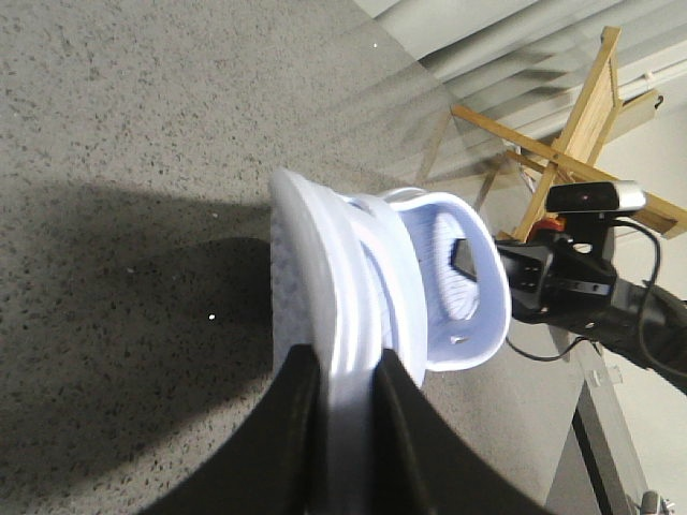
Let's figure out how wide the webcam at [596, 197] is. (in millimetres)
25 mm
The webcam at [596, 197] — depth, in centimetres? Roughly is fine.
42 cm
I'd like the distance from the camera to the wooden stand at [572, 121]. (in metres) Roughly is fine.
0.82 m
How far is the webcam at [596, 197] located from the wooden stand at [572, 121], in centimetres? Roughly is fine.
46 cm
